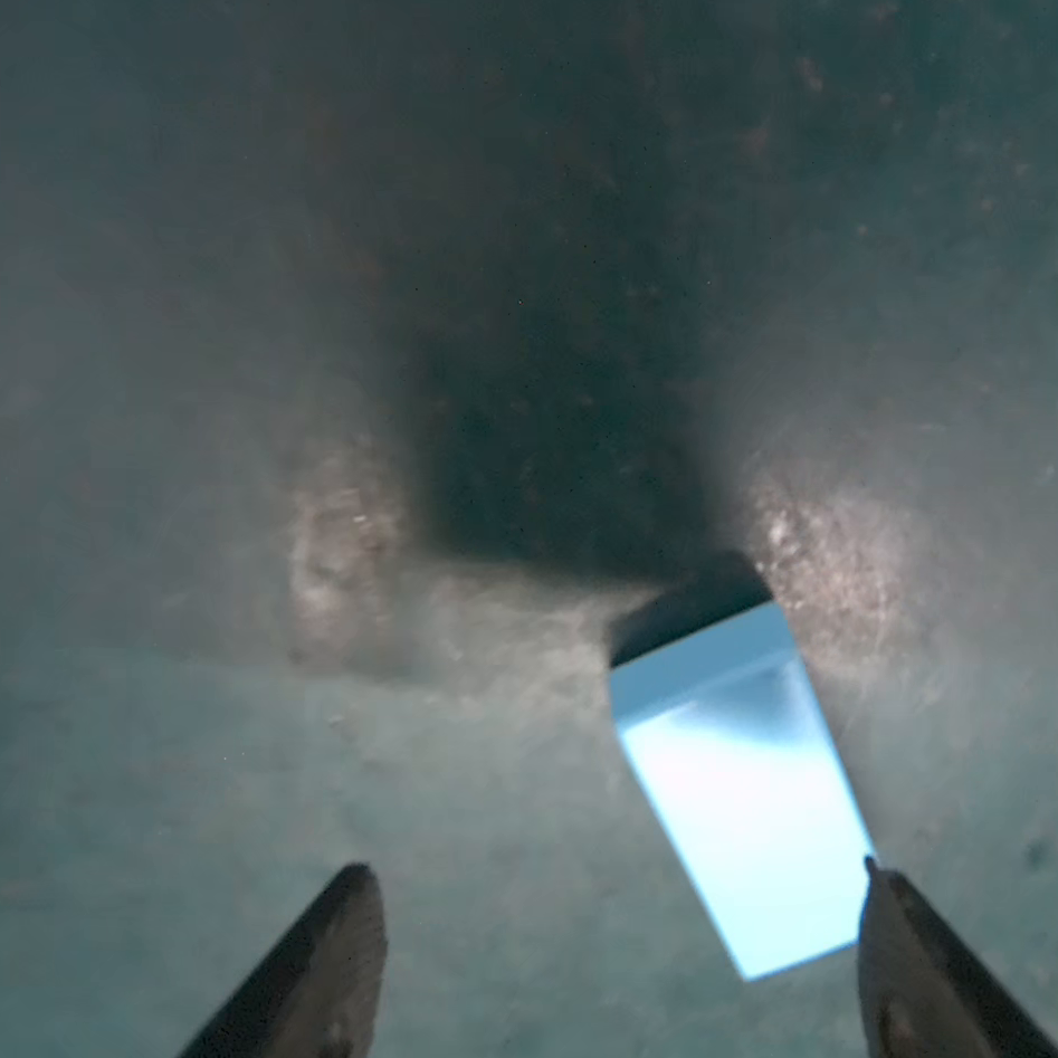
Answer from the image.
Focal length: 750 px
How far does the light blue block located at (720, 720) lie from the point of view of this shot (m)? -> About 0.104 m
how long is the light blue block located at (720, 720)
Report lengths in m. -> About 0.054 m
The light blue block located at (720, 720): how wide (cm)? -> About 2.7 cm
